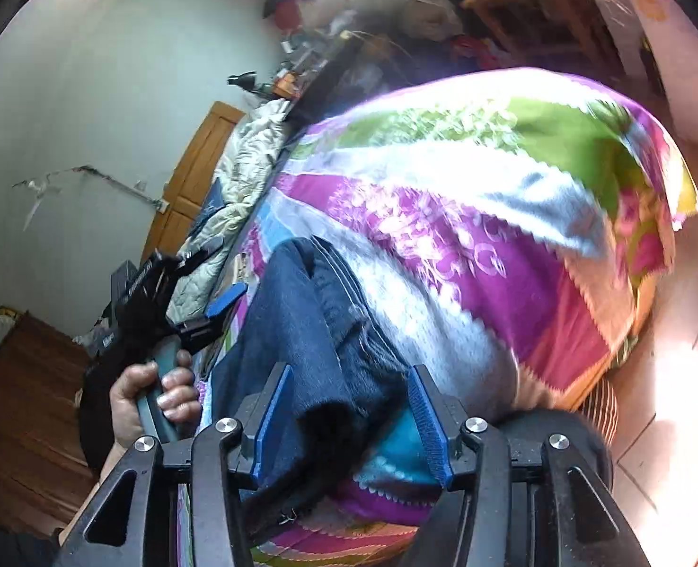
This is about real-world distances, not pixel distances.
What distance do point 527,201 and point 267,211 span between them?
0.884 meters

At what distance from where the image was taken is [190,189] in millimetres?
1699

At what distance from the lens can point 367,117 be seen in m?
0.408

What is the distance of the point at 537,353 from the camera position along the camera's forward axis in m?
0.142

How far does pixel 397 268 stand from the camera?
219mm

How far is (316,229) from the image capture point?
411 millimetres

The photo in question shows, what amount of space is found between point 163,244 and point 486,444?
7.285 feet

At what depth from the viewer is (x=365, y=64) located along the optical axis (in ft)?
3.589

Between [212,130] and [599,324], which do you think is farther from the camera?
[212,130]

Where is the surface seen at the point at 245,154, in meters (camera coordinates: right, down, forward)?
(-0.540, -0.682, 1.359)

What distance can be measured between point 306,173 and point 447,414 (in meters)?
0.611

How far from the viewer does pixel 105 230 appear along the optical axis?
62.17 inches

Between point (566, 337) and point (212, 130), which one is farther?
point (212, 130)

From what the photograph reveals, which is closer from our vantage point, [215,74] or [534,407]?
[534,407]

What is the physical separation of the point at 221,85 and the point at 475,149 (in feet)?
6.623

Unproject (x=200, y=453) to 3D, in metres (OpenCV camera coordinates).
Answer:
(-0.040, 0.046, 0.061)

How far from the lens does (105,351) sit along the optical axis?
18.3 centimetres
